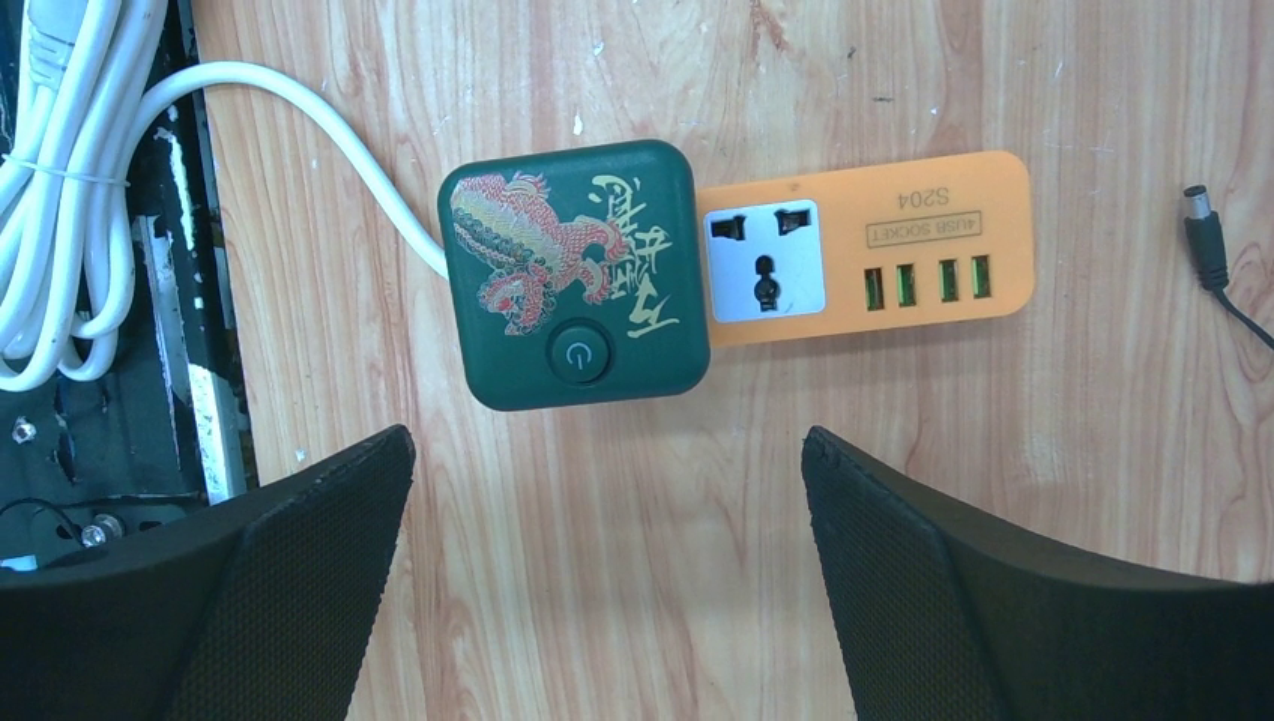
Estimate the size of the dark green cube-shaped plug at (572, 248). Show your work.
Actual span ≈ 5.5 cm
Edges: (560, 152), (591, 401)
Span in the image = √((591 − 560)² + (401 − 152)²) = 251 px
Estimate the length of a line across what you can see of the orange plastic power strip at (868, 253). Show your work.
Actual span ≈ 4.8 cm
Edges: (859, 168), (877, 329)
Span in the image = √((877 − 859)² + (329 − 168)²) = 162 px
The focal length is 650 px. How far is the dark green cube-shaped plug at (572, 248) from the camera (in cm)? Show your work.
Distance = focal length × actual span ÷ span in the image = 650 × 5.5 ÷ 251 = 14.2 cm
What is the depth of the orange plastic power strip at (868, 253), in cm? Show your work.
Distance = focal length × actual span ÷ span in the image = 650 × 4.8 ÷ 162 = 19.3 cm
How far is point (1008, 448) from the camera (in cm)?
22.7
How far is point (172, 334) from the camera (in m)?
0.249
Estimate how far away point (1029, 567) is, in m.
0.070
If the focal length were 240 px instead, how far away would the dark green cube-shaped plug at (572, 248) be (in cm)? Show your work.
Distance = focal length × actual span ÷ span in the image = 240 × 5.5 ÷ 251 = 5.3 cm
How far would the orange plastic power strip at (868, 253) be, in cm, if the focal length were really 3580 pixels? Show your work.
Distance = focal length × actual span ÷ span in the image = 3580 × 4.8 ÷ 162 = 106.1 cm
